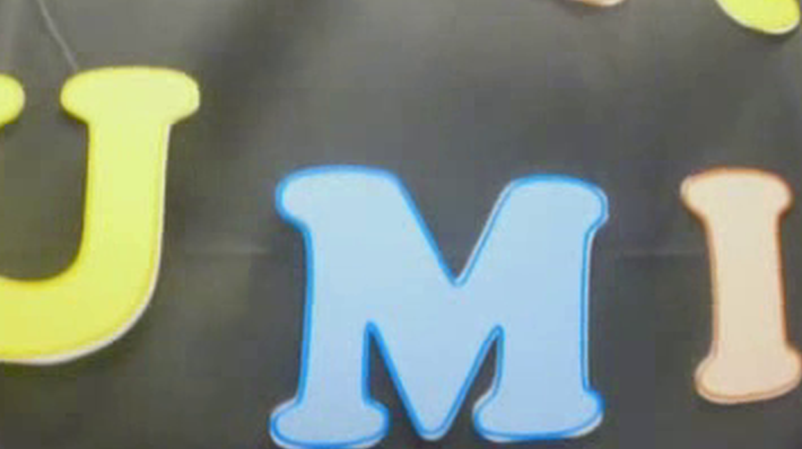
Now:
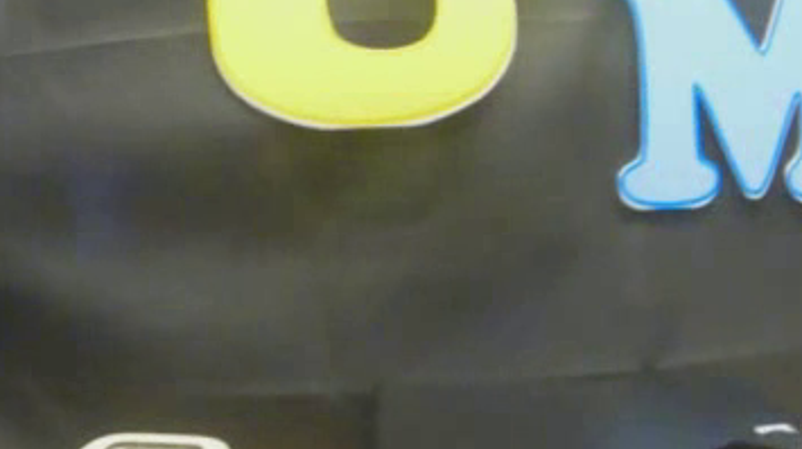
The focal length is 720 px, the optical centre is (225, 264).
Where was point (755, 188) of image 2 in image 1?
[433, 428]
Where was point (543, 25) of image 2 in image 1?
[208, 256]
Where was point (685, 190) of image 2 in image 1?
[347, 432]
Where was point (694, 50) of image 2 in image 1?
[374, 286]
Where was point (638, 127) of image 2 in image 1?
[298, 367]
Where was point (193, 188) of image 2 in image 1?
out of view
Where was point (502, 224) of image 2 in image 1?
out of view
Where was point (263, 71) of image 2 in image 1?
out of view
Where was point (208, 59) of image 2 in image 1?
out of view
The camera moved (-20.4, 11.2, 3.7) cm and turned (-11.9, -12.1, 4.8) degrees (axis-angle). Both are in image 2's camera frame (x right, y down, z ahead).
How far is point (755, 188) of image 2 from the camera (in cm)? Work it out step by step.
Match in image 1: (433, 428)
Lens distortion: too large to triangulate
Depth ~ 61.5 cm
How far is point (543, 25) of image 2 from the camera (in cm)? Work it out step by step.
Match in image 1: (208, 256)
Lens distortion: too large to triangulate
Depth ~ 63.5 cm
